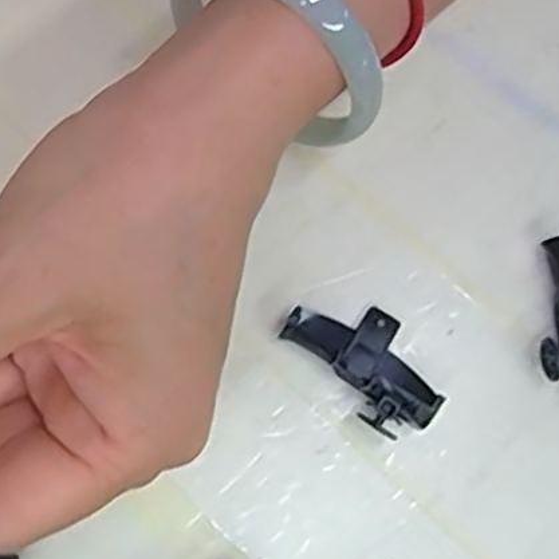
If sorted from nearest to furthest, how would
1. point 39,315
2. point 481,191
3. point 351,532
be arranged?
point 39,315, point 351,532, point 481,191

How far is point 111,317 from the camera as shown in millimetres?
162

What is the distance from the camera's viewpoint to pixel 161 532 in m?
0.211

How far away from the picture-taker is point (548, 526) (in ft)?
0.733

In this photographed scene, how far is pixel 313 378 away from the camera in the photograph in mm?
224

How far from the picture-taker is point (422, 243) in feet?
0.782

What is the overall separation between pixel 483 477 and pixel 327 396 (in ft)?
0.137

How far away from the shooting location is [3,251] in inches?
6.09

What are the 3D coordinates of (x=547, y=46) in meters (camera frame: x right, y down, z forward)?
(0.078, -0.070, 0.258)

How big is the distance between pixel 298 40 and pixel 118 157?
0.048 metres

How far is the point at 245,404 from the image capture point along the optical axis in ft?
0.721

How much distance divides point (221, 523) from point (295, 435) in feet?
0.093

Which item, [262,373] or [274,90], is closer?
[274,90]

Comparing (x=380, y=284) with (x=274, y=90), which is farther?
(x=380, y=284)

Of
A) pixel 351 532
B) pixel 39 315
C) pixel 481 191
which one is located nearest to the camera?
pixel 39 315

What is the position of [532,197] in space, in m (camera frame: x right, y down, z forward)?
(0.069, -0.024, 0.247)

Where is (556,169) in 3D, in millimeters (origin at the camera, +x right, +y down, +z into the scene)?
(77, -32, 250)

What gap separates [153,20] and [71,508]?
14.5 centimetres

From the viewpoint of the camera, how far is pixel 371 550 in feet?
0.712

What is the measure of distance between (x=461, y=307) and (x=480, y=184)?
0.125 feet

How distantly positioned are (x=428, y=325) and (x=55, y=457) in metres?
0.108

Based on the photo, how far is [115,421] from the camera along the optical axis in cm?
16.6

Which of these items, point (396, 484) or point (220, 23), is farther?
point (396, 484)
